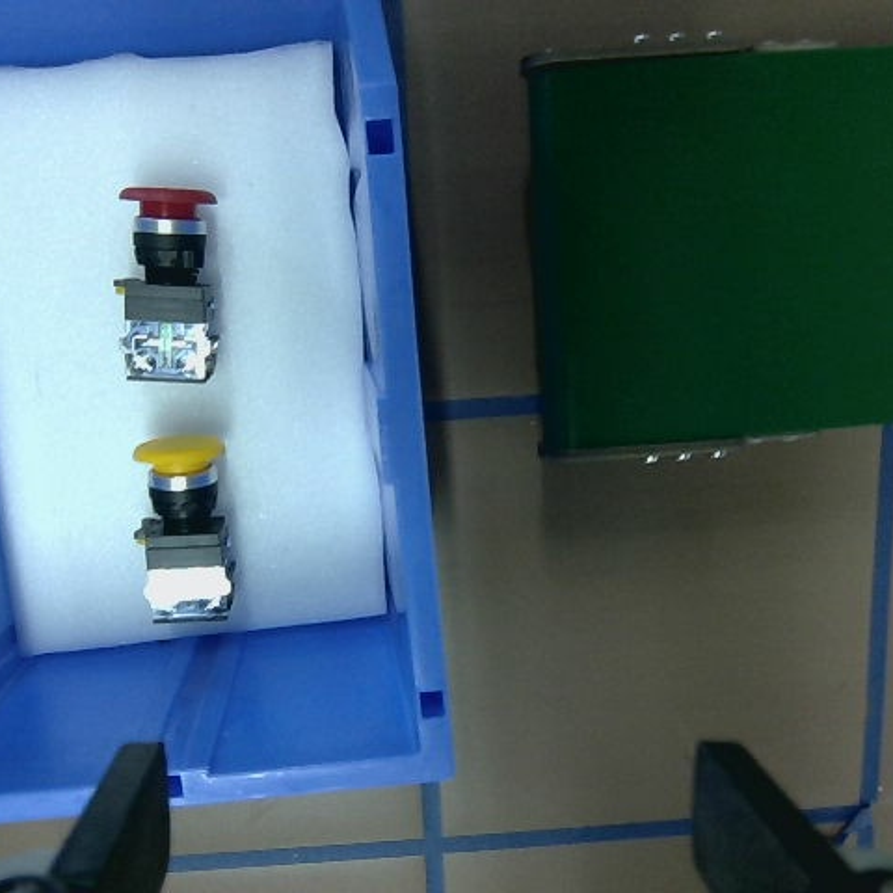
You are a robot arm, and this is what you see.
<question>How much more must the gripper move forward for its fingers to be level with the yellow button in mm?</question>
<answer>204 mm forward.</answer>
<question>how far is the yellow button off the gripper centerline, left or right in mm?</question>
<answer>That's 91 mm to the left.</answer>
